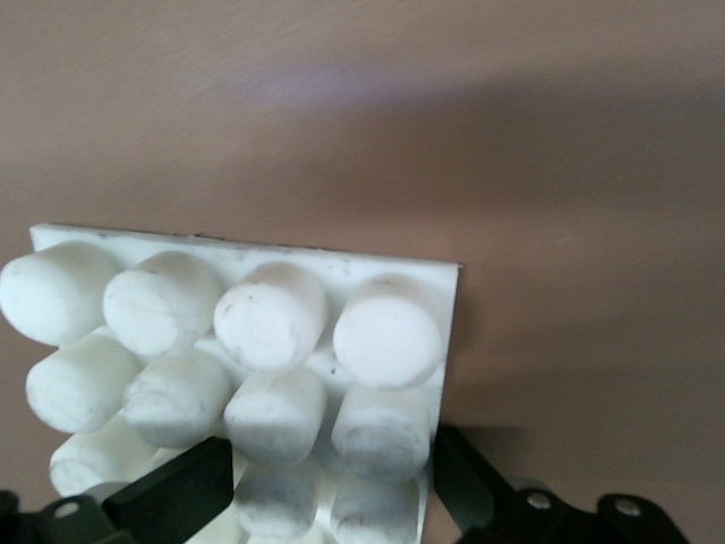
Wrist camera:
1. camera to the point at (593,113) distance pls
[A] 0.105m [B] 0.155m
A
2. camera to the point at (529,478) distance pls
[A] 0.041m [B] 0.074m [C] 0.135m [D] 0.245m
C
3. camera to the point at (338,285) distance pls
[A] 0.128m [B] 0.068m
A
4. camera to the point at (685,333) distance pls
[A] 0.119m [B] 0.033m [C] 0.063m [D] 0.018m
A
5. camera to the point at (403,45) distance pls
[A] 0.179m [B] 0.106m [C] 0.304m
B
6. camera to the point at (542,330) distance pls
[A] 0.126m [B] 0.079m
A
